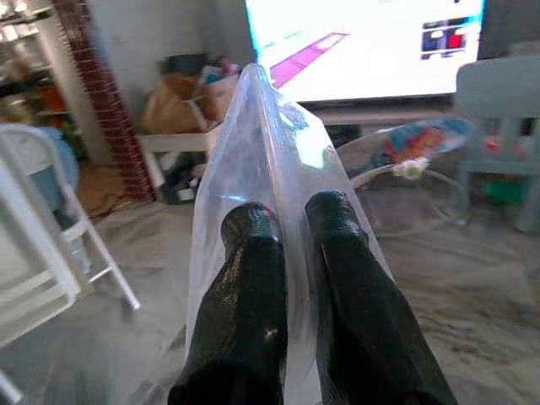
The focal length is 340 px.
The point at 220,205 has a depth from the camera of 16.1cm.
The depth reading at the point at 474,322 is 95.6cm.
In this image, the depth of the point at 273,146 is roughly 11.3cm.
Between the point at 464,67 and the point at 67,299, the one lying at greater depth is the point at 464,67.
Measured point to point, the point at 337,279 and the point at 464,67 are 125.0cm apart.
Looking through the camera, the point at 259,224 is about 8.2cm away.
